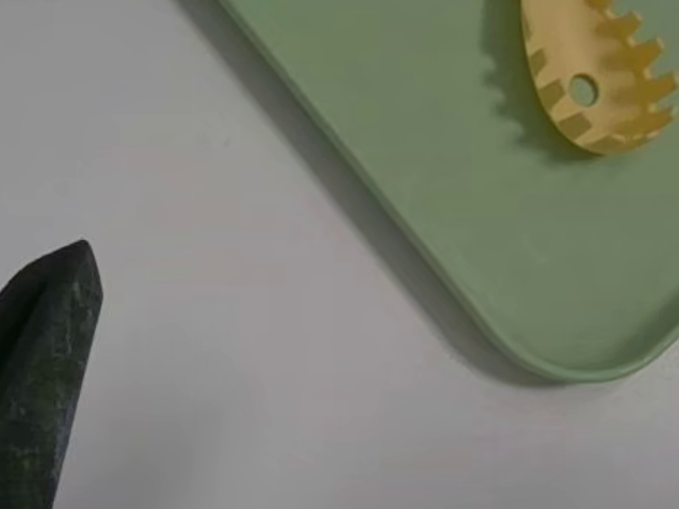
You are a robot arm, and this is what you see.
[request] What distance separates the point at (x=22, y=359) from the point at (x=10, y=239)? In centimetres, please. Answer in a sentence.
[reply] My estimate is 15.9 cm.
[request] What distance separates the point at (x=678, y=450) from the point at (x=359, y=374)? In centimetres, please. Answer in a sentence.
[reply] My estimate is 9.5 cm.
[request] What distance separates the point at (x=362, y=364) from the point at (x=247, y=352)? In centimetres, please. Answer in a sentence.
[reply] My estimate is 3.1 cm.
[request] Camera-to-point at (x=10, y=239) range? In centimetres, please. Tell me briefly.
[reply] 24.8 cm or so.
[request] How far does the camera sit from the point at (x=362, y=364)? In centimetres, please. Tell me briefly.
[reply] About 25.4 cm.
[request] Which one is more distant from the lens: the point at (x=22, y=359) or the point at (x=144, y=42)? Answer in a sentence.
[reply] The point at (x=144, y=42), it's more distant.
